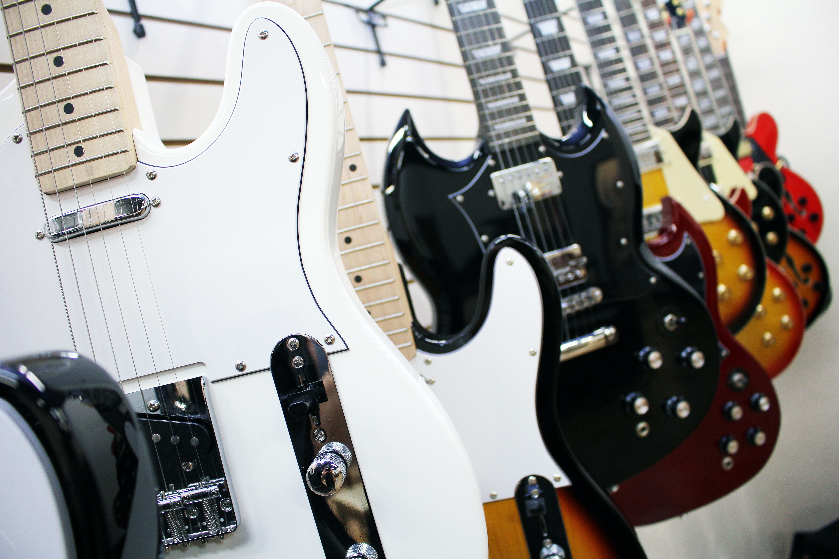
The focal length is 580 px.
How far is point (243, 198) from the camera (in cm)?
31.6
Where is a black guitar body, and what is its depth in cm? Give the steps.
Position in the image: (612, 266)
Opposite edges: (408, 115), (693, 426)
Size in the image = sqrt((693 - 408)^2 + (426 - 115)^2) = 422 px
Real size: about 34.2 cm
Distance = focal length * real size / size in the image = 580 * 34.2 / 422 = 47.0 cm
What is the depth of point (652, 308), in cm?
47.3
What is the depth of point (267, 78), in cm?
31.7
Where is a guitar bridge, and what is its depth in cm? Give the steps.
Position in the image: (186, 462)
Opposite edges: (168, 385), (203, 540)
Size in the image = sqrt((203 - 168)^2 + (540 - 385)^2) = 159 px
Real size: about 8.4 cm
Distance = focal length * real size / size in the image = 580 * 8.4 / 159 = 30.6 cm
